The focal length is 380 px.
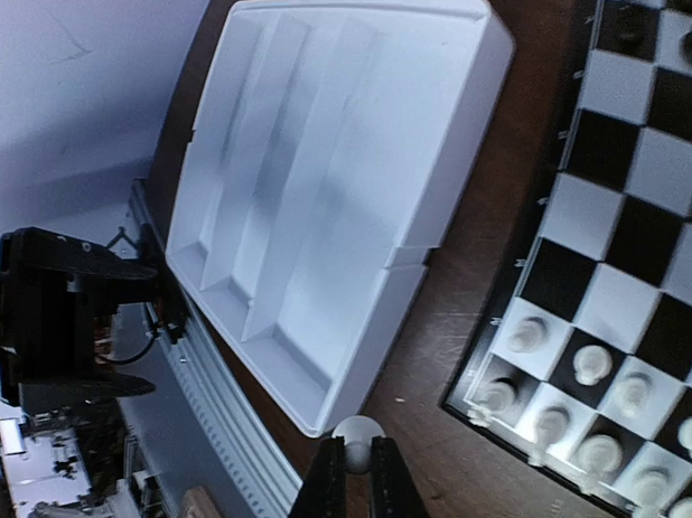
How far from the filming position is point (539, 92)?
0.169 meters

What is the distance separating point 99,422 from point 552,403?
151.65 inches

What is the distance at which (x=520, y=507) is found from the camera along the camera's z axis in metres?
0.179

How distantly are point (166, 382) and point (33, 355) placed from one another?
40.3cm

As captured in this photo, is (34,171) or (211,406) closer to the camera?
(211,406)

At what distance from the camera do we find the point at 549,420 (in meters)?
0.151

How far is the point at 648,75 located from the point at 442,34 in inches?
4.58

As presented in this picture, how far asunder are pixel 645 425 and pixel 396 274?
5.86 inches

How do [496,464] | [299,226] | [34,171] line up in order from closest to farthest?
[496,464] < [299,226] < [34,171]

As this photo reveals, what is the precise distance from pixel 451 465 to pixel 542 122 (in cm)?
21.0

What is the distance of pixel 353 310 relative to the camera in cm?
25.9

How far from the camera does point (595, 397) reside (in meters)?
0.142

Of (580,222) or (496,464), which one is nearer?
(580,222)

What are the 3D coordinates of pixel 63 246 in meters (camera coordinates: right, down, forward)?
(-0.147, -0.006, 0.160)

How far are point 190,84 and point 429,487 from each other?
1.695ft

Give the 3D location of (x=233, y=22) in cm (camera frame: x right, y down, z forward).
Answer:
(-10.8, -22.4, 30.3)

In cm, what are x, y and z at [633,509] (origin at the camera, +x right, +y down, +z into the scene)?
(14.2, 12.5, 12.2)

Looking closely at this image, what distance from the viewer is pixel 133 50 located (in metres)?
0.439

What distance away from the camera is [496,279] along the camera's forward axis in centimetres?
17.9

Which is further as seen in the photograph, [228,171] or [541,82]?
[228,171]

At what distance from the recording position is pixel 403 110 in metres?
0.224

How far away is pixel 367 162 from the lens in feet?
0.805

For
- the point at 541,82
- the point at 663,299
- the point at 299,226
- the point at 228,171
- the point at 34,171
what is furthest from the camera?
the point at 34,171
